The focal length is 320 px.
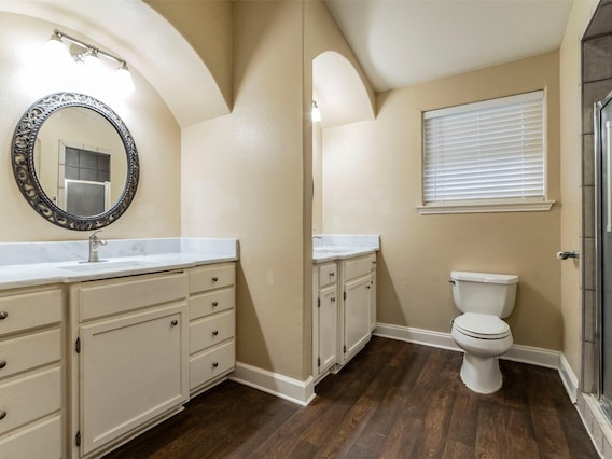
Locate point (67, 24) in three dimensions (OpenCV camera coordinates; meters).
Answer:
(-1.38, -1.18, 1.82)

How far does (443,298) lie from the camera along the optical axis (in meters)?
2.70

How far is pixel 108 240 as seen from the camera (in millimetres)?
2021

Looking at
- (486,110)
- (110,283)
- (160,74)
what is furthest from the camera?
(486,110)

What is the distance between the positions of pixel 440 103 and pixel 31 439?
326 centimetres

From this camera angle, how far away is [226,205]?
7.26 feet

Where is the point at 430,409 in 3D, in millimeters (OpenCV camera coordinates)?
(704, 1022, 1820)

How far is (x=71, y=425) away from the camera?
1.31 m

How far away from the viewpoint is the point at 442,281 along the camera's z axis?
2700mm

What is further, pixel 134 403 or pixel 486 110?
pixel 486 110

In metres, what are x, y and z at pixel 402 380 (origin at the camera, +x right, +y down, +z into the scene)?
(0.64, 1.01, 2.14)

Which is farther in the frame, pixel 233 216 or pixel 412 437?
pixel 233 216

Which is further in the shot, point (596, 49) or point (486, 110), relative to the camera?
point (486, 110)

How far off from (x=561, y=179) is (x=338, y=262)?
168 centimetres

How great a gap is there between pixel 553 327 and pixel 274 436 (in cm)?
213

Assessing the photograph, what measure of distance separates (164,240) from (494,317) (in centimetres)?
240

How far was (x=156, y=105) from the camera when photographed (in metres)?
2.31

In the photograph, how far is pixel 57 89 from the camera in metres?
1.80

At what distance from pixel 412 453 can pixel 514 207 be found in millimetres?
1876

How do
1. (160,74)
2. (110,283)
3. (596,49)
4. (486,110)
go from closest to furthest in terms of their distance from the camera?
1. (110,283)
2. (596,49)
3. (160,74)
4. (486,110)

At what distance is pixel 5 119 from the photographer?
1619 millimetres

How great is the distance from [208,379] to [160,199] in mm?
1298

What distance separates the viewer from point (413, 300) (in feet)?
9.28
